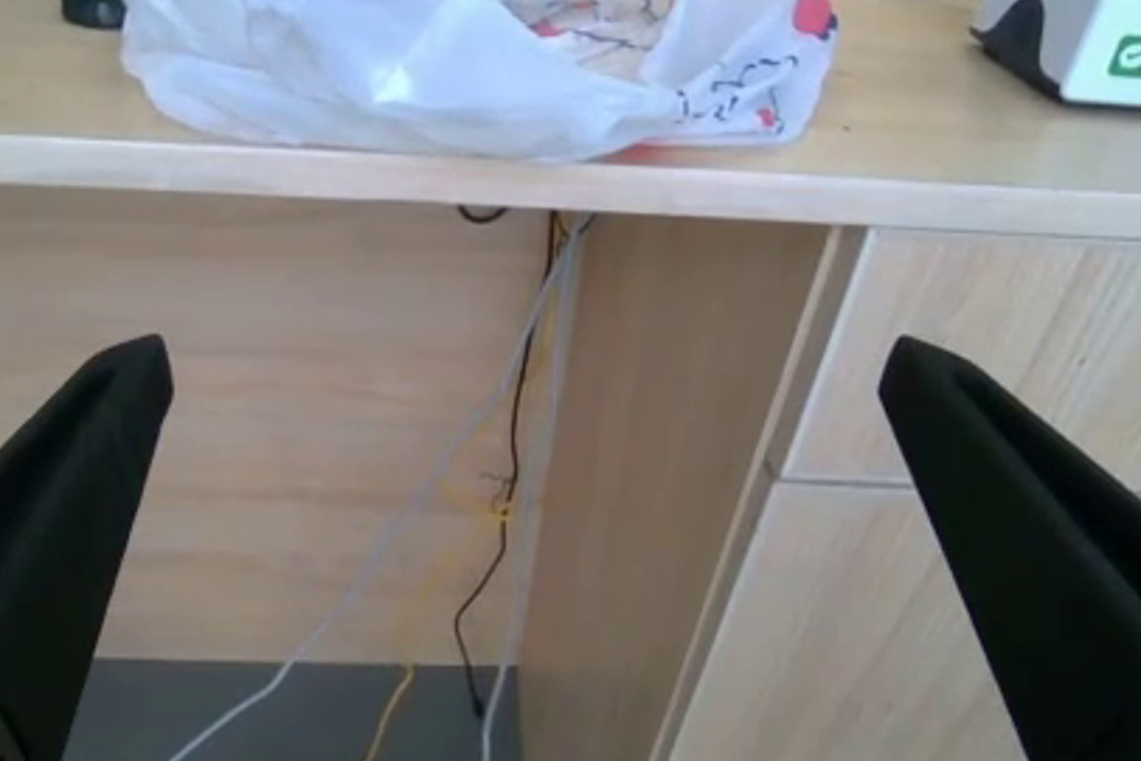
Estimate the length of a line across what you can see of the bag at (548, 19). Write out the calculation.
Actual size ~ 29.2 cm
Edge pixels: (127, 19), (836, 19)
Size in the image = 836 - 127 = 709 px
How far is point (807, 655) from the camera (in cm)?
49.6
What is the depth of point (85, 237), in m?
0.848
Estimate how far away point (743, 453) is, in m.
0.440
